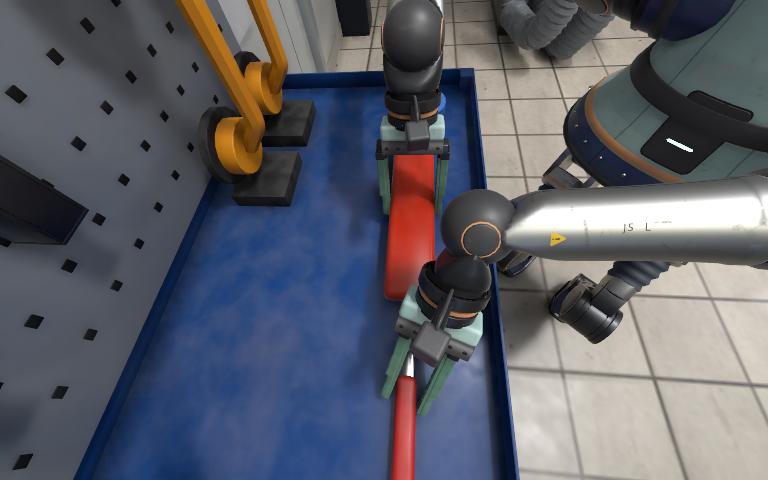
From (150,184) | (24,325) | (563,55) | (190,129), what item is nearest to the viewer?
(24,325)

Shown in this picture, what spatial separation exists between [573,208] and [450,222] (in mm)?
91

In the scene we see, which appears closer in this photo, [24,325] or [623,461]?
[24,325]

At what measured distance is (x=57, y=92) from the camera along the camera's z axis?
0.31 metres

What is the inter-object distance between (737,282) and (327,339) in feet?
5.49

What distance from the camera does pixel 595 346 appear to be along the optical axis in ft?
3.69

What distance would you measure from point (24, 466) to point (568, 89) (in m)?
2.41

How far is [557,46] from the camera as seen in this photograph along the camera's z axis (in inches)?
72.91

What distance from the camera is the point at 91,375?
35.2cm

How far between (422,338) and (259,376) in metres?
0.29

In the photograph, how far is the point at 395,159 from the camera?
52.1cm

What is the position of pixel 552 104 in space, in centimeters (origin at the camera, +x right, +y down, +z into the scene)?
(99.3, -79.9, 177.5)

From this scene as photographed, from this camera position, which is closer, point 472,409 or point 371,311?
point 472,409

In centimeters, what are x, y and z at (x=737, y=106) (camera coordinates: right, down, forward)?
(44.8, -16.9, 38.2)

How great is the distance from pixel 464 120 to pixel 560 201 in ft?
1.46

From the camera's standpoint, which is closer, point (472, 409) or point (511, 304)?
point (472, 409)

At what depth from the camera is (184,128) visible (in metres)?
0.48

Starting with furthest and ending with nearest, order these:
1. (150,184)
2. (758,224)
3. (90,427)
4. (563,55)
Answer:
(563,55) → (150,184) → (90,427) → (758,224)

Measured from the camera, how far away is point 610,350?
1115 millimetres

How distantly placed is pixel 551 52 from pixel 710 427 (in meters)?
2.01

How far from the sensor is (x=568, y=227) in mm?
225

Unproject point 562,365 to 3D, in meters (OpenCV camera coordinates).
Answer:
(0.654, 0.460, 1.103)

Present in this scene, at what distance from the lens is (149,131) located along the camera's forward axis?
0.42 m
